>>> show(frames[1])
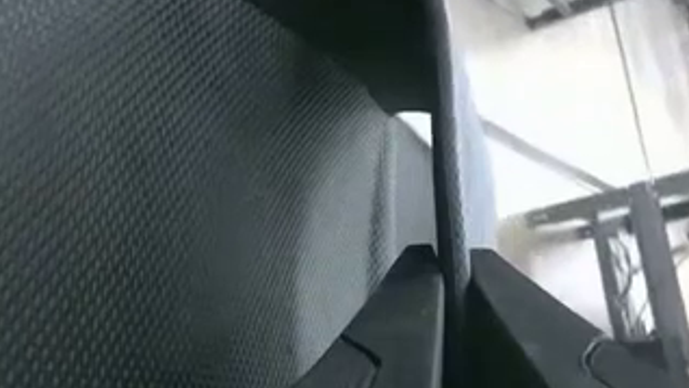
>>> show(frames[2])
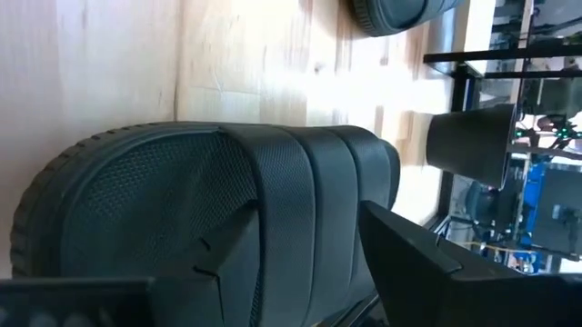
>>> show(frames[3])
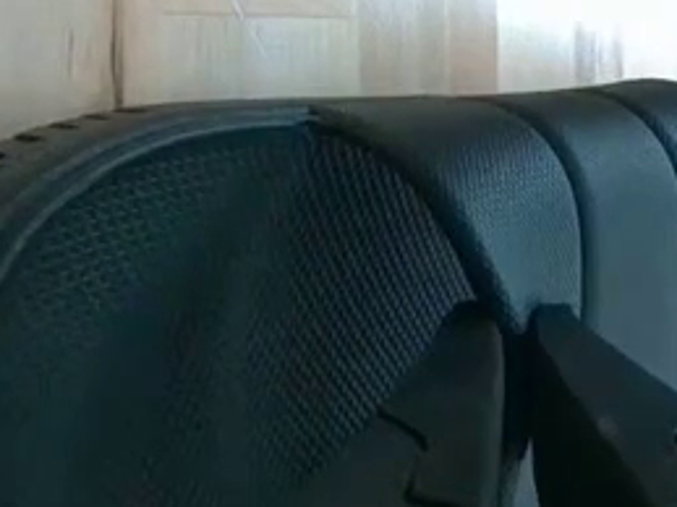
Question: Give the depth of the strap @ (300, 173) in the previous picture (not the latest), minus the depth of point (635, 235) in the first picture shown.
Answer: -261.8 cm.

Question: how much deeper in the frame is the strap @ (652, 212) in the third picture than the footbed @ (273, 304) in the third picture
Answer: 2.9 cm.

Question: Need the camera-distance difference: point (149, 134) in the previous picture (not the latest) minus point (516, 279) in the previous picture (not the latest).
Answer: 6.1 cm.

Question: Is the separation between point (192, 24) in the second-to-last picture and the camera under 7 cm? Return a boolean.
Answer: False

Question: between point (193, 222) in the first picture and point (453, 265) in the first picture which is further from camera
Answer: Point (193, 222) in the first picture.

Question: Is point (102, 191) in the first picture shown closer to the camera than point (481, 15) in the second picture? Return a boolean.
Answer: True

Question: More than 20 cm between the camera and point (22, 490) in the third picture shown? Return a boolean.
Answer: False

